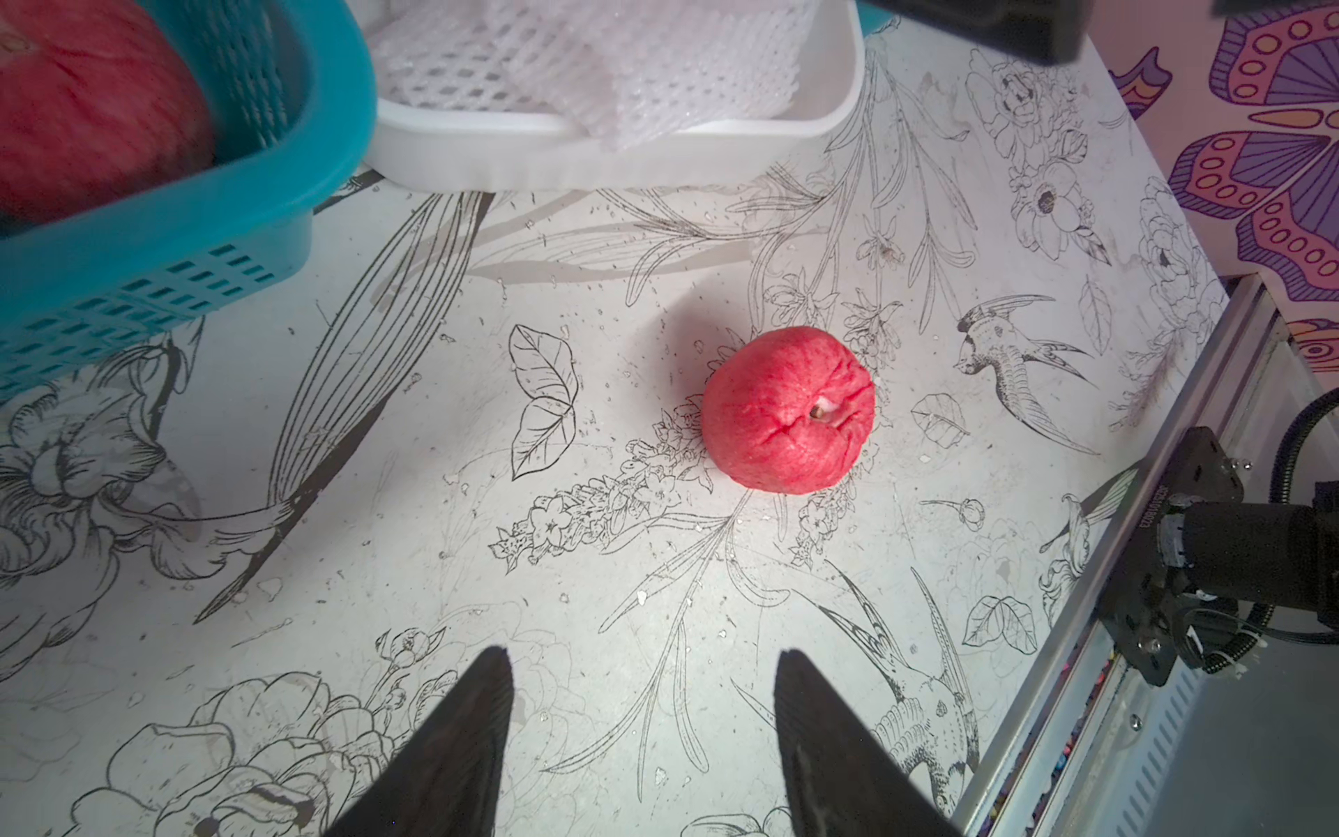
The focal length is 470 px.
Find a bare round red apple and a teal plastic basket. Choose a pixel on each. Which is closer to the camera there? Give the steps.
Bare round red apple: at (788, 399), depth ≈ 18.4 cm
Teal plastic basket: at (109, 274), depth ≈ 8.9 cm
Comparison: 8.9 < 18.4
Answer: teal plastic basket
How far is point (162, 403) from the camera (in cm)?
17.1
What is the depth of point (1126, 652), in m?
0.323
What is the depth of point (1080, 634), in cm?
31.9
